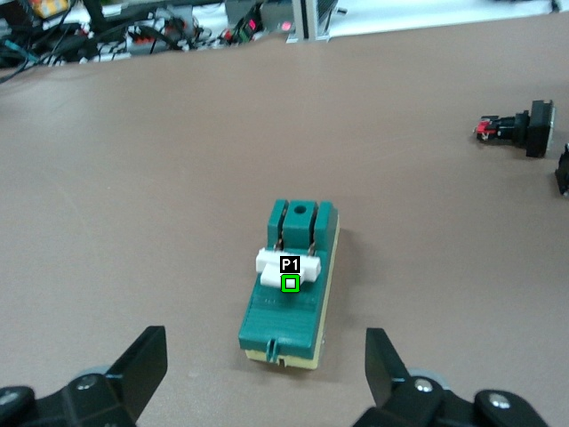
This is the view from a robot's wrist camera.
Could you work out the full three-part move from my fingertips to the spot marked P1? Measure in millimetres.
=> Right 12 millimetres, up 23 millimetres, forward 31 millimetres.
